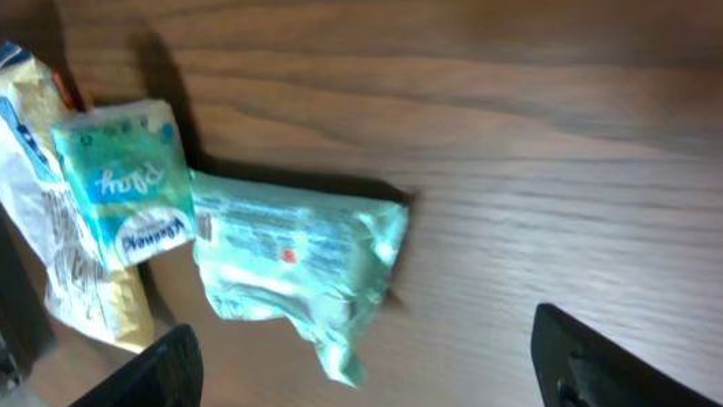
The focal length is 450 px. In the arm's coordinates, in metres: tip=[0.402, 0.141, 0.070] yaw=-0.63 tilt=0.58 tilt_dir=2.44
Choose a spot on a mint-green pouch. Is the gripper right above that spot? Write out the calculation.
Mint-green pouch: at (297, 247)
Going straight down, the gripper lands at: (477, 218)
Gap right in the picture ≈ -0.062 m
Gap up in the picture ≈ -0.020 m
Picture right, in the arm's axes = (cos(yaw), sin(yaw)) = (cos(-0.63), sin(-0.63)) = (0.808, -0.589)
Picture up, in the arm's axes = (-sin(yaw), cos(yaw)) = (0.589, 0.808)
Move = gap right × picture right + gap up × picture up = -0.062 × (0.808, -0.589) + (-0.020) × (0.589, 0.808) = (-0.062, 0.020) m
New position = tip + move = (0.402, 0.141) + (-0.062, 0.020) = (0.340, 0.161) m
Distance to move = √((-0.062)² + 0.020²) = 0.065 m
Lined up (within 0.02 m)? 0.065 ≥ 0.02, so no
